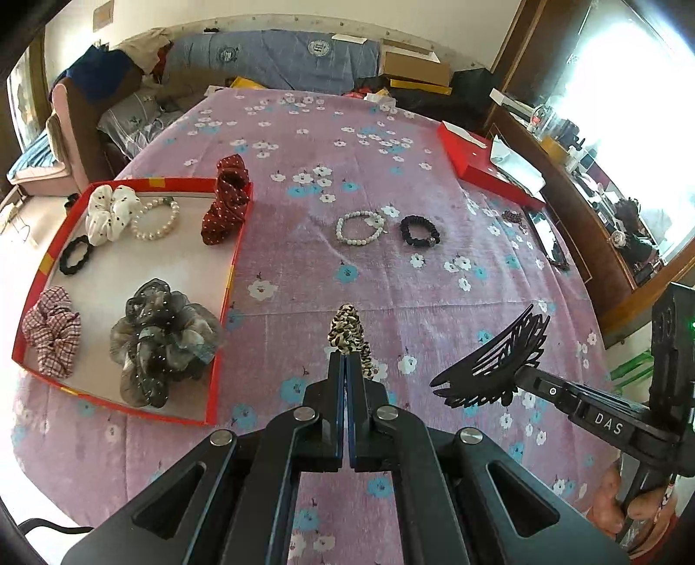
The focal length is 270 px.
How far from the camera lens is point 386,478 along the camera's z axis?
181mm

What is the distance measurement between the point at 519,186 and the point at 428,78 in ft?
3.101

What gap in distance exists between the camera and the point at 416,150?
1.571ft

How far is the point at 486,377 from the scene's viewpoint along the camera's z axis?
0.593ft

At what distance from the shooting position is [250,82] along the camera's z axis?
3.598 feet

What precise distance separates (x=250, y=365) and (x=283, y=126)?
437 millimetres

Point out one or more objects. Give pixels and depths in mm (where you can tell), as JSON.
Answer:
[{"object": "white bead bracelet", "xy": [361, 226]}, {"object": "black winged clip", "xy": [491, 365], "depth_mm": 185}, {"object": "pearl bracelet", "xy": [155, 220]}, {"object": "dark red scrunchie", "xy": [226, 200], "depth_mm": 224}, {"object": "black hair tie", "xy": [419, 231]}, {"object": "leopard-print hair tie", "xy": [348, 333]}]

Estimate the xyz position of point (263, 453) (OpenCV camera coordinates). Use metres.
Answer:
(-0.022, 0.044, 0.061)

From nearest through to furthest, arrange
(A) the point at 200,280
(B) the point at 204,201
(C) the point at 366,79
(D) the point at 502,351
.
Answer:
(D) the point at 502,351 → (A) the point at 200,280 → (B) the point at 204,201 → (C) the point at 366,79

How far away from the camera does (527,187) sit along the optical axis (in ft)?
1.472

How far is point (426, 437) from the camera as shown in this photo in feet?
0.219

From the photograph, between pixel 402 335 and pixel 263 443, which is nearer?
pixel 263 443

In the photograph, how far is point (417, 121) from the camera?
56.5 centimetres

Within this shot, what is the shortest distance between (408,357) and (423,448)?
189 millimetres

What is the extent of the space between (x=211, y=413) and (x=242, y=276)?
0.450 feet

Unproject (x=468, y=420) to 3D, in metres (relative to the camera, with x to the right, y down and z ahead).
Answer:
(0.122, 0.129, 0.222)

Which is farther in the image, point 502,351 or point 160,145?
point 160,145

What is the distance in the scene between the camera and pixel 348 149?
0.420m
